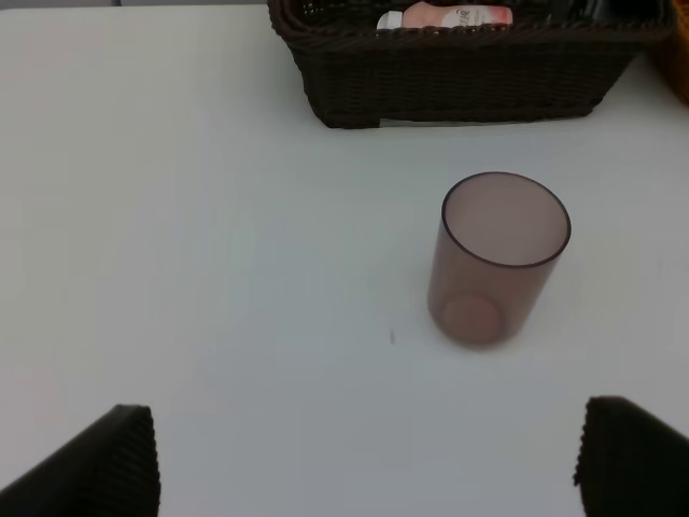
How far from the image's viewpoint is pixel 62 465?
0.312 ft

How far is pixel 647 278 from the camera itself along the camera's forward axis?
449mm

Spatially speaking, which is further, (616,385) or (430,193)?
(430,193)

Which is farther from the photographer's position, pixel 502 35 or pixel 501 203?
pixel 502 35

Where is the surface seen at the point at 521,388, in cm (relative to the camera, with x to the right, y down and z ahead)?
(10.3, 7.5, 39.4)

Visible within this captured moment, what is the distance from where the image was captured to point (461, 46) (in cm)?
45.8

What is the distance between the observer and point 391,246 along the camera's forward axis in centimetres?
45.8

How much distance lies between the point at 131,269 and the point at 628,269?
337 mm

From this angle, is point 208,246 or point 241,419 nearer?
point 241,419

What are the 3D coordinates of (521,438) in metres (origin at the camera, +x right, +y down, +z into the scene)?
(0.098, 0.100, 0.374)

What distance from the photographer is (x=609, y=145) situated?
532mm

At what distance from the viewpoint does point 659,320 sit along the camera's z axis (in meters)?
0.428

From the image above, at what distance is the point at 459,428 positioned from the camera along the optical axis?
377mm

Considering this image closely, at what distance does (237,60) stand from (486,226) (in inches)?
11.88

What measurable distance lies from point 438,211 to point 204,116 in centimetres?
20.7

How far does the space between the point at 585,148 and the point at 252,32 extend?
0.312 meters

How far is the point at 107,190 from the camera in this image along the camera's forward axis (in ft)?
1.567
